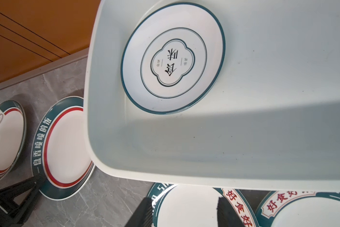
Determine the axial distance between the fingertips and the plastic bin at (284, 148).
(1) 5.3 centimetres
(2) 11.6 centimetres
(2)
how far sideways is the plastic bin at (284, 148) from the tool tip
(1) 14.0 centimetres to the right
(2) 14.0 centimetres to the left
(1)
